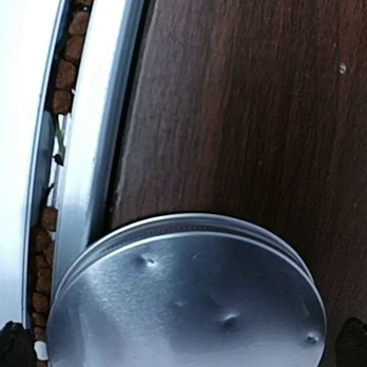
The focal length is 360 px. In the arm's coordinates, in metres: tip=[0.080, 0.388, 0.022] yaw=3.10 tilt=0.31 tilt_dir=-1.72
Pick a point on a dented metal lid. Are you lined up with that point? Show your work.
Dented metal lid: at (189, 311)
Spot straight below the gripper: (184, 347)
Error right in the picture ≈ 0.001 m
Error up in the picture ≈ 0.015 m
Picture right, in the arm's axes = (cos(yaw), sin(yaw)) = (cos(3.10), sin(3.10)) = (-0.999, 0.042)
Picture up, in the arm's axes = (-sin(yaw), cos(yaw)) = (-0.042, -0.999)
Move = error right × picture right + error up × picture up = 0.001 × (-0.999, 0.042) + 0.015 × (-0.042, -0.999) = (-0.002, -0.015) m
Goal = tip + move = (0.080, 0.388) + (-0.002, -0.015) = (0.078, 0.373) m
Length of the move = √((-0.002)² + (-0.015)²) = 0.015 m
Lined up (within 0.02 m)? 0.015 < 0.02, so yes
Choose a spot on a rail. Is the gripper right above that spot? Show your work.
Rail: at (4, 169)
Spot straight below the gripper: (184, 347)
Error right in the picture ≈ -0.050 m
Error up in the picture ≈ 0.051 m
Picture right, in the arm's axes = (cos(yaw), sin(yaw)) = (cos(3.10), sin(3.10)) = (-0.999, 0.042)
Picture up, in the arm's axes = (-sin(yaw), cos(yaw)) = (-0.042, -0.999)
Move = error right × picture right + error up × picture up = -0.050 × (-0.999, 0.042) + 0.051 × (-0.042, -0.999) = (0.048, -0.053) m
Goal = tip + move = (0.080, 0.388) + (0.048, -0.053) = (0.128, 0.335) m
Length of the move = √(0.048² + (-0.053)²) = 0.072 m
Lined up (within 0.02 m)? 0.072 ≥ 0.02, so no
